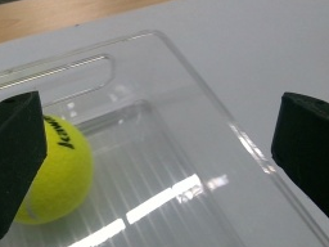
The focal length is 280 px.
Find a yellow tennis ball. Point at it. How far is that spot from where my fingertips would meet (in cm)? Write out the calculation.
Where the fingertips would meet: pixel (153, 119), depth ≈ 10.8 cm
Yellow tennis ball: pixel (63, 166), depth ≈ 15.1 cm
Ahead = object depth − fingertip depth = 15.1 − 10.8 = 4.3 cm
Right of the fingertips ≈ -4.7 cm
Down from the fingertips ≈ 2.4 cm
Total distance = √(ahead² + right² + down²) = √(4.3² + (-4.7)² + 2.4²) = 6.8 cm
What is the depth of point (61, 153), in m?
0.151
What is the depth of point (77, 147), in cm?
16.0
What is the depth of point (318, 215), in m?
0.208
